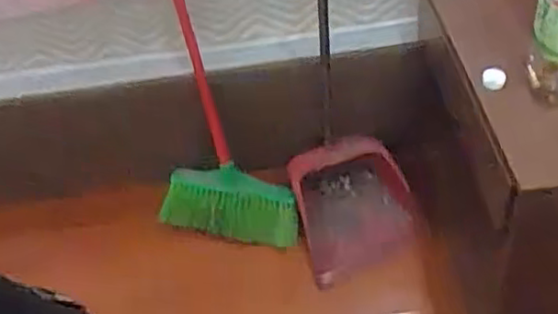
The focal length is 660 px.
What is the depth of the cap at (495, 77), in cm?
93.3
